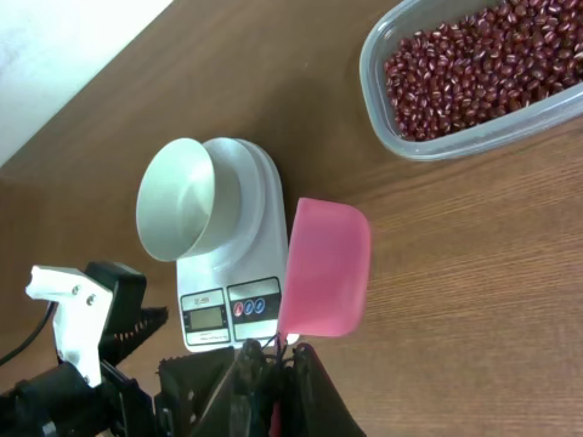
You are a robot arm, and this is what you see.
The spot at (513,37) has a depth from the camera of 251 mm.
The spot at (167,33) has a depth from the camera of 596 mm.
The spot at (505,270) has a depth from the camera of 275 mm.
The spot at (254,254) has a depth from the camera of 385 mm.
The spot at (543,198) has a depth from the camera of 268 mm.
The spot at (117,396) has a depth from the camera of 256 mm.
